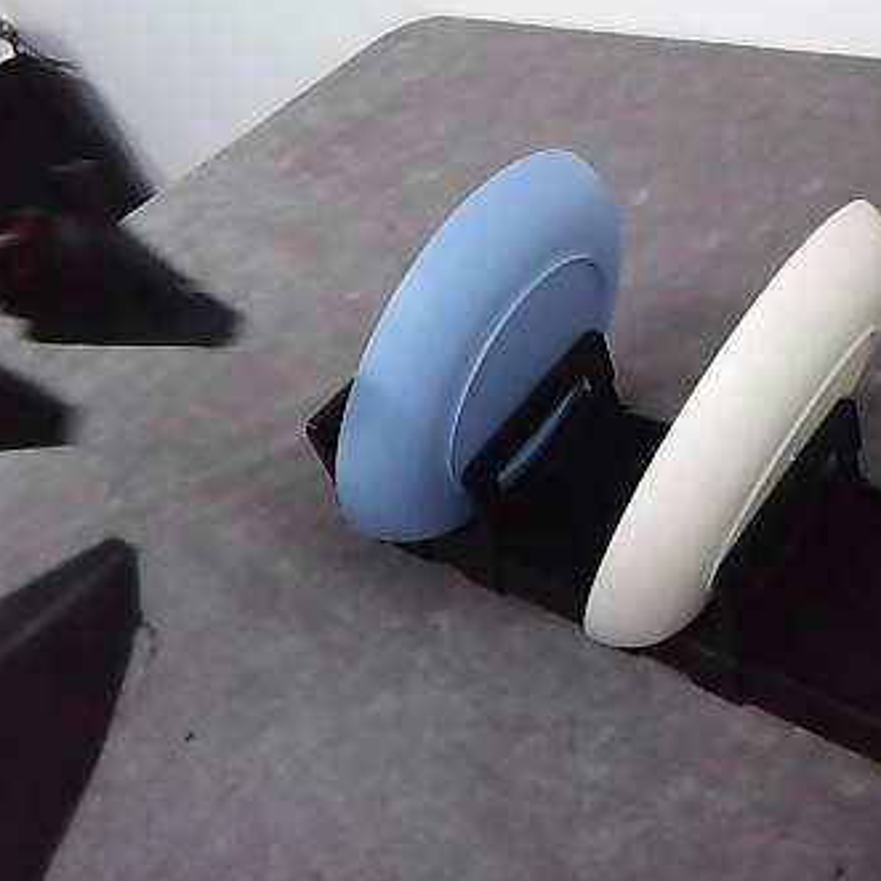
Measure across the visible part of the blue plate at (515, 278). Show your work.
Real size ≈ 18.3 cm
Edge pixels: (349, 515), (595, 177)
Size in pixels = sqrt((595 - 349)^2 + (515 - 177)^2) = 418 px
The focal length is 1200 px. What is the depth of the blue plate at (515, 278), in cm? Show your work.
Depth = focal length * real size / size in pixels = 1200 * 18.3 / 418 = 52.5 cm
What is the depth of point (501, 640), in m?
0.551
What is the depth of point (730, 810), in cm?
45.9
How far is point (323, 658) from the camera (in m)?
0.571
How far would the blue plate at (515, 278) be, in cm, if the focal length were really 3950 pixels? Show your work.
Depth = focal length * real size / size in pixels = 3950 * 18.3 / 418 = 172.9 cm
